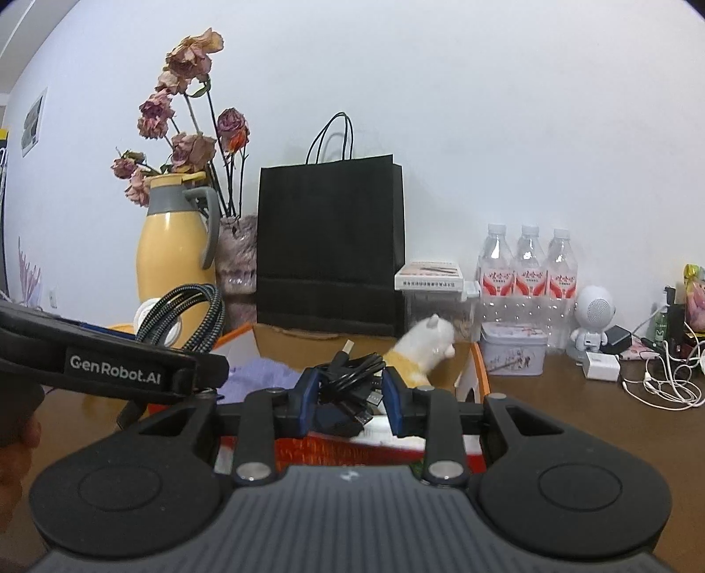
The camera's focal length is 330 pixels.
distance from camera to pixel <521, 487>? Answer: roughly 4.6 cm
Tell me how far into the scene pixel <261, 198> sits, measured from the camera. Answer: roughly 56.1 cm
For pixel <194, 279> and pixel <93, 409>, whose distance to the camera is larger? Answer: pixel <194, 279>
Depth of pixel <522, 347> from the viewer? Answer: roughly 44.4 cm
Based on this photo, what's the distance between pixel <261, 198> and pixel <375, 187>? Answer: roughly 21.3 cm
Find the distance between pixel <543, 94> and pixel <522, 347>. Answer: roughly 47.9 cm
